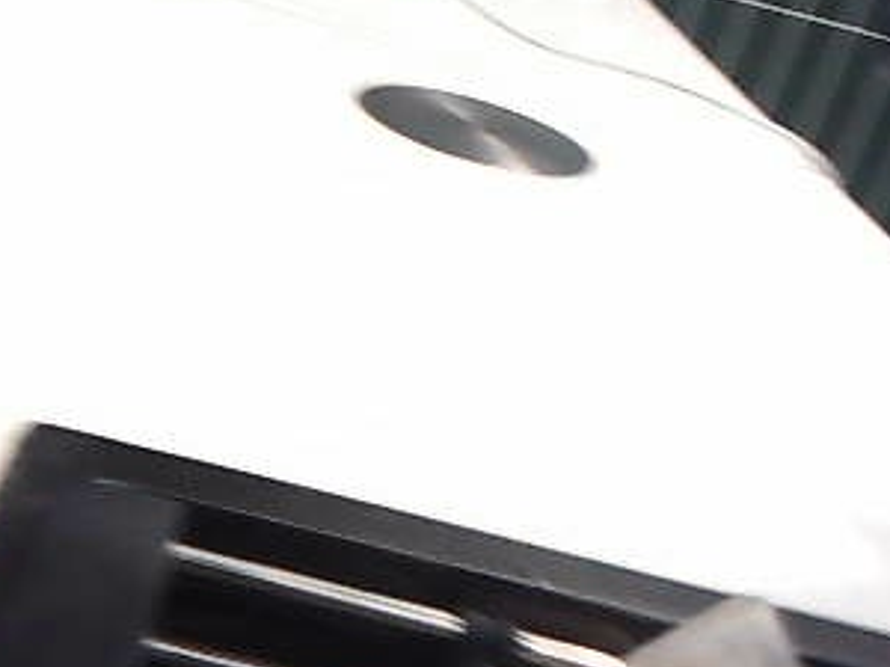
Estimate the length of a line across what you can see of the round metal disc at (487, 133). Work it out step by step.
Physical span ≈ 15.6 cm
Opposite edges: (359, 99), (588, 161)
Span in the image = sqrt((588 - 359)^2 + (161 - 99)^2) = 237 px
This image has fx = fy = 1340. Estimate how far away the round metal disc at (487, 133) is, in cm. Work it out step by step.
Distance = focal length * physical span / span in the image = 1340 * 15.6 / 237 = 88.2 cm
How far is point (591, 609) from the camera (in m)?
0.40
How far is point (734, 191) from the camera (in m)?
0.91
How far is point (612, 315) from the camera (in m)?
0.63
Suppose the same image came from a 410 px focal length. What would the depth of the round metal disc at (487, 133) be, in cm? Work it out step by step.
Distance = focal length * physical span / span in the image = 410 * 15.6 / 237 = 27.0 cm
